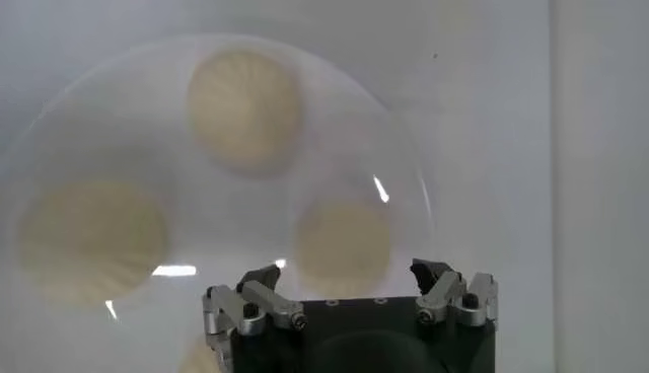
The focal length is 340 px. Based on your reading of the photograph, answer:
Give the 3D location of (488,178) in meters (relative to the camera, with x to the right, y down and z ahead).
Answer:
(0.167, -0.014, 0.346)

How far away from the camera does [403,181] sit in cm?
30.9

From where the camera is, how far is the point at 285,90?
268 mm

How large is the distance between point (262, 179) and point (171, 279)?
3.98 inches

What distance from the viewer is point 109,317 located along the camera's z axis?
0.773 feet

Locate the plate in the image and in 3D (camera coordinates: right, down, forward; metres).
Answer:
(184, 182), at (-0.109, -0.007, 0.253)

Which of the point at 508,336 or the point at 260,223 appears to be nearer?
the point at 260,223

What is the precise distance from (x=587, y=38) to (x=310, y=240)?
1.157 feet

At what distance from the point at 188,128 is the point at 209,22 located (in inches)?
3.55

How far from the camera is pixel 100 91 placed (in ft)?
0.78

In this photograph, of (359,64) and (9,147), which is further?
(359,64)

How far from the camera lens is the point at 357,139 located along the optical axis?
0.29 metres

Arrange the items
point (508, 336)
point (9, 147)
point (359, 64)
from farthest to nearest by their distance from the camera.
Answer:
1. point (508, 336)
2. point (359, 64)
3. point (9, 147)

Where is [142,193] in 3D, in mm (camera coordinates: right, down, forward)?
(-136, 0, 244)

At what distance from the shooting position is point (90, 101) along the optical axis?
23.6 centimetres

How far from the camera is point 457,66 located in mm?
339

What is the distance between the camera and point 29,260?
8.69 inches

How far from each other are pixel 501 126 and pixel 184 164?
31.4 cm
